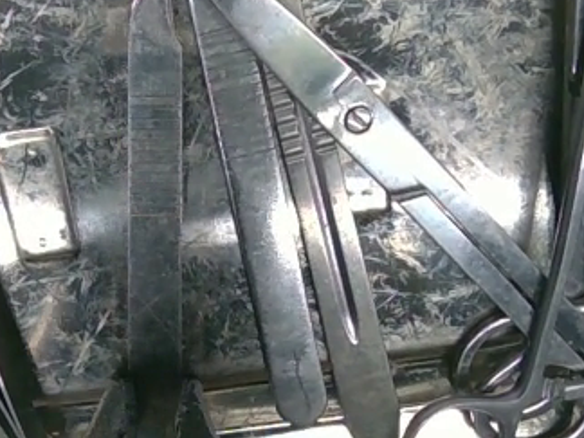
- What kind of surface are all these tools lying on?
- A shiny, mottled metal surface
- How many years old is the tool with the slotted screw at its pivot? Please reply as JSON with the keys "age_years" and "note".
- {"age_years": null, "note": "The photo can't show how old the tool is."}
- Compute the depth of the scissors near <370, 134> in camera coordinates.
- Approx. 12.9 centimetres.
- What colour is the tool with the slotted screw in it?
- Silver
